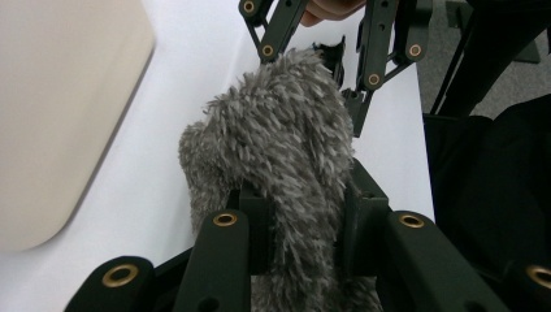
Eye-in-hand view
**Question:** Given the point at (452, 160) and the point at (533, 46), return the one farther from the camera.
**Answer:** That's the point at (533, 46).

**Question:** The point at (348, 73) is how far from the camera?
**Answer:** Depth: 11.5 inches.

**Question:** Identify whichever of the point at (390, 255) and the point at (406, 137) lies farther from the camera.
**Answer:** The point at (406, 137) is further.

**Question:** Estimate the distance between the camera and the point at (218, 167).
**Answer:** That's 3.7 inches.

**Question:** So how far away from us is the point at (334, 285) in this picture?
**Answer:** About 3.3 inches from the camera.

